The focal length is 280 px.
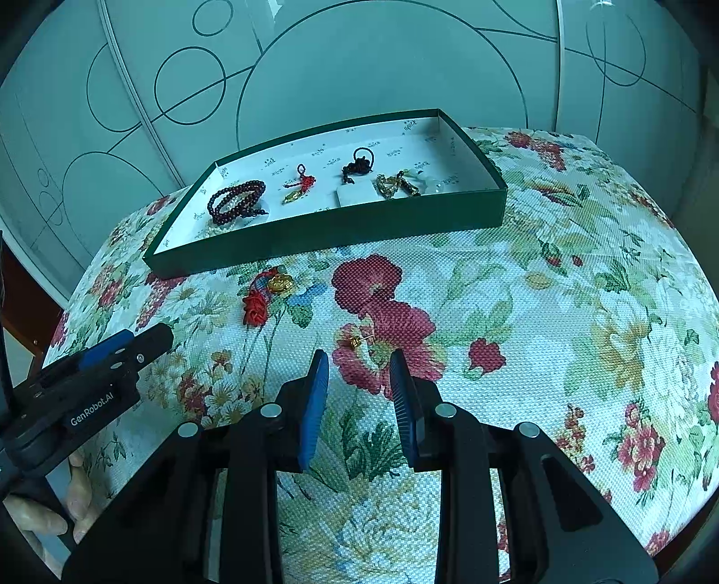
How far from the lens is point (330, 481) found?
4.36 inches

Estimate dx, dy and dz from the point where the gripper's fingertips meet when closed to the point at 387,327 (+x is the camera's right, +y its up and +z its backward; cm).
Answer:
(1.5, 1.5, -3.1)

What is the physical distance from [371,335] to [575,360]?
124mm

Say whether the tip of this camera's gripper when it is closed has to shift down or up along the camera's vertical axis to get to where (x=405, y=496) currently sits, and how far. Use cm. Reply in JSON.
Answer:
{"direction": "down", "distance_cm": 5.9}

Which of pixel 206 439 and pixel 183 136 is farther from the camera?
pixel 183 136

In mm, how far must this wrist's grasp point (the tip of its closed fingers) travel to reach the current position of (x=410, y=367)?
29

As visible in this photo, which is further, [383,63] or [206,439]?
[383,63]

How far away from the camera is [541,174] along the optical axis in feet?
0.759

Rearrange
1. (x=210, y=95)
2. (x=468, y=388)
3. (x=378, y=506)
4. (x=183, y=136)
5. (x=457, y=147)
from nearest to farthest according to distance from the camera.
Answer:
(x=378, y=506) → (x=468, y=388) → (x=457, y=147) → (x=210, y=95) → (x=183, y=136)

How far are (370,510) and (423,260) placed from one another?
15.5cm

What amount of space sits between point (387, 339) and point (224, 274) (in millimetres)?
156

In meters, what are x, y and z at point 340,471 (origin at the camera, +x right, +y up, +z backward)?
(-0.009, -0.088, -0.114)

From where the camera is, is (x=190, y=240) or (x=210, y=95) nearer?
(x=190, y=240)

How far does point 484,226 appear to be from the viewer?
0.192 meters

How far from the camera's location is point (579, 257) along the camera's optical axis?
6.32 inches

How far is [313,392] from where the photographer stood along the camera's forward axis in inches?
3.63

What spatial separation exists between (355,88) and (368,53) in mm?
62

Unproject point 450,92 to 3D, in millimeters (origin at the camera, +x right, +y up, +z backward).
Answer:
(136, 298, -323)

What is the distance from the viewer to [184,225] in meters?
0.281

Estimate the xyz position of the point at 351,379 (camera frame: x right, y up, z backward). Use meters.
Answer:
(-0.005, -0.048, -0.144)

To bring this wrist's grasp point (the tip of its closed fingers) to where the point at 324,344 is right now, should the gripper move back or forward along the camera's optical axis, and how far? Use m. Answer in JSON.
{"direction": "forward", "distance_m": 0.032}

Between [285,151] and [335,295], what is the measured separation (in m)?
0.265

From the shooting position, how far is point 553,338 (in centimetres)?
13.1

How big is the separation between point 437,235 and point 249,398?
171mm

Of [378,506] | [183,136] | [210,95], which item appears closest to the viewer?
[378,506]

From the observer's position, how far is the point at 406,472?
10.8 centimetres

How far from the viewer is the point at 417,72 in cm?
30.4
